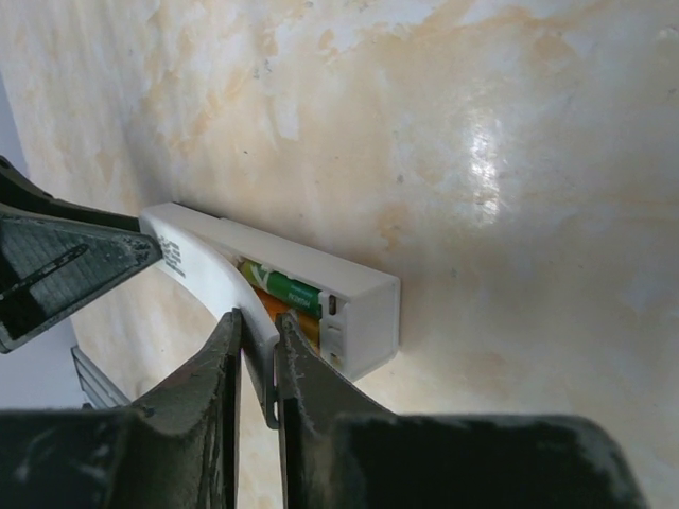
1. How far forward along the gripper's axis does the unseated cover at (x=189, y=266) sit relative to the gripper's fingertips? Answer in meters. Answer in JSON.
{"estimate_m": 0.038}
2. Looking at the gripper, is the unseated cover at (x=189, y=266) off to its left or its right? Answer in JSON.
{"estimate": "left"}
